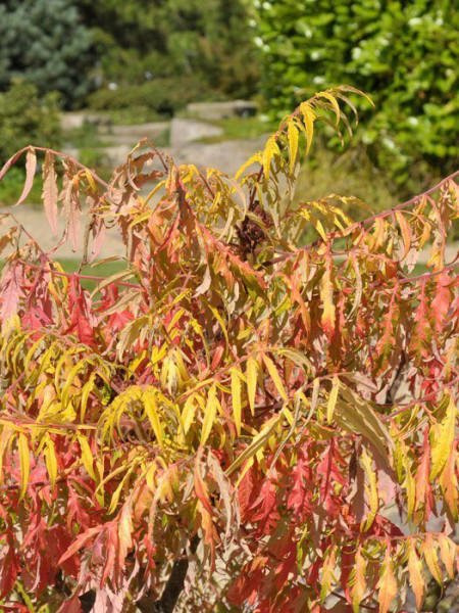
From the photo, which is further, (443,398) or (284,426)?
(284,426)

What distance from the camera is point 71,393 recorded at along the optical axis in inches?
67.2

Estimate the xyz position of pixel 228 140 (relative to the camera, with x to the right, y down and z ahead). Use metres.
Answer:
(-0.01, -1.73, 9.16)

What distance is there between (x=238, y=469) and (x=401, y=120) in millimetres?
6054

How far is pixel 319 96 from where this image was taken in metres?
1.69

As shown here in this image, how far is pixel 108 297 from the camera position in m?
2.07

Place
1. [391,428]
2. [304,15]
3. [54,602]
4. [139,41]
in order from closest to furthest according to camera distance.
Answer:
[391,428]
[54,602]
[304,15]
[139,41]

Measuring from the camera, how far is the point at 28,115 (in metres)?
9.96

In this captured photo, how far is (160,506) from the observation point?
160 centimetres

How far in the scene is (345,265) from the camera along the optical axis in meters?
1.71

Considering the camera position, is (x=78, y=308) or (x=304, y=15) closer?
(x=78, y=308)

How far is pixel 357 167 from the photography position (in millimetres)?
7789

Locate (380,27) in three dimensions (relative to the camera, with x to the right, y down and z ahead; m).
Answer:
(1.20, -2.21, 6.95)

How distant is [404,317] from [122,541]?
722 mm

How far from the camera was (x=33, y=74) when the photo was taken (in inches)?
609

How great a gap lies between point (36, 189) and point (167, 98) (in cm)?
621

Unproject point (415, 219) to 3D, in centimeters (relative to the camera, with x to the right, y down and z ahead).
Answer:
(40, -19, 191)

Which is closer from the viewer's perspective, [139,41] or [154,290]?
[154,290]

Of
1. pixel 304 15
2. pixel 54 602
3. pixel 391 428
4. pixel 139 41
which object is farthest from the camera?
pixel 139 41

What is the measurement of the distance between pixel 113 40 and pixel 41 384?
1744 centimetres

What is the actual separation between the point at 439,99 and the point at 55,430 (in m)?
6.19

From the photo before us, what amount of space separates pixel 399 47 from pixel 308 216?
18.4 feet

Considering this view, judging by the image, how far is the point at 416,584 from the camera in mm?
1444
